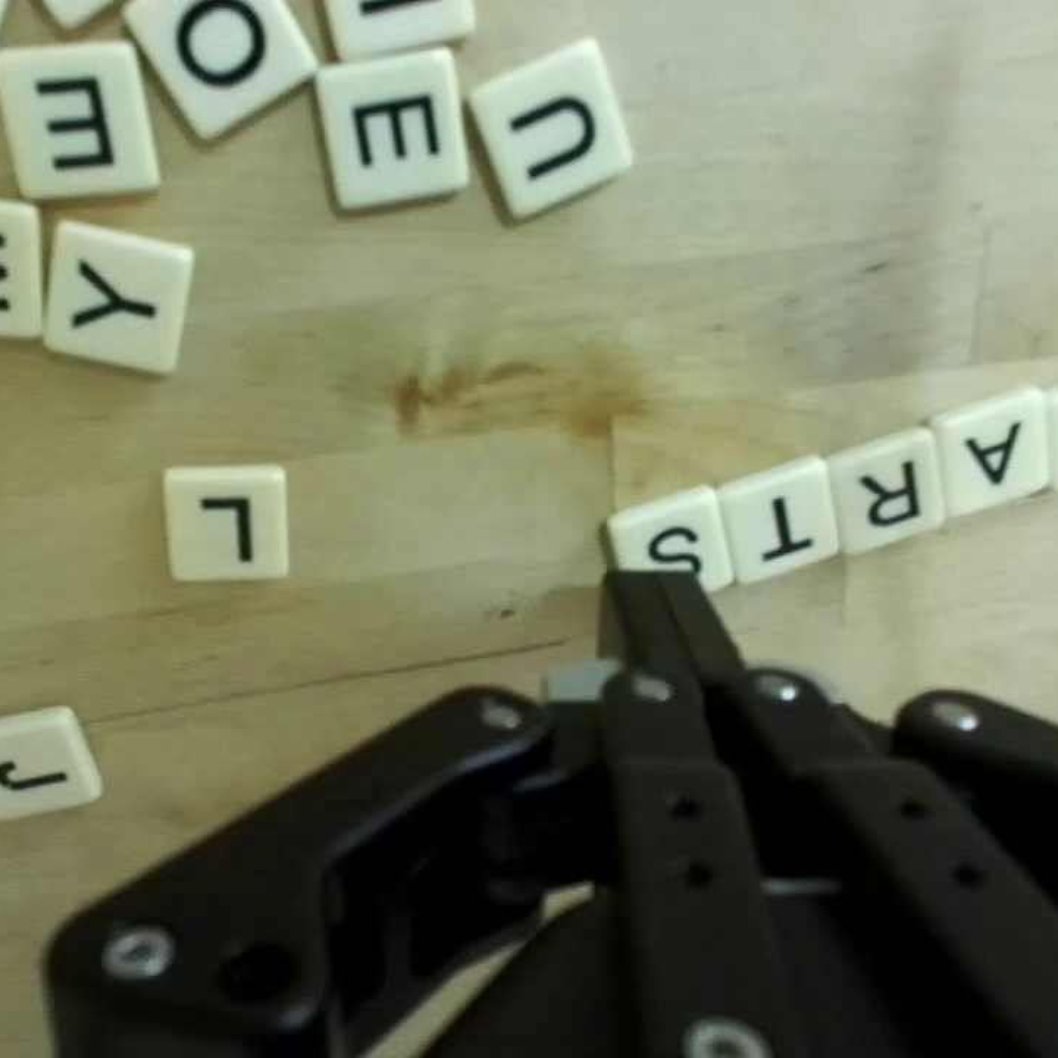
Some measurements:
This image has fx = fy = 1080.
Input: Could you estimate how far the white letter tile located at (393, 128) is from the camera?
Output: 0.148 metres
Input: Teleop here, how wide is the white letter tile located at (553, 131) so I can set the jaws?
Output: 0.019 metres
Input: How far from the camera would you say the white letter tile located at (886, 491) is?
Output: 0.182 metres
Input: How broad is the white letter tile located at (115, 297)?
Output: 0.019 metres
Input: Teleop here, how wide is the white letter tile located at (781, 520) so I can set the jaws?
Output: 0.018 metres
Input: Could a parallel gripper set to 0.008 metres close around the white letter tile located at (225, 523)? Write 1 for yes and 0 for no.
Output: 0
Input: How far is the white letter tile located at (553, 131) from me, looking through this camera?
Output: 0.150 metres
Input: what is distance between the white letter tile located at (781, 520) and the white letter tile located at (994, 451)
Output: 0.038 metres
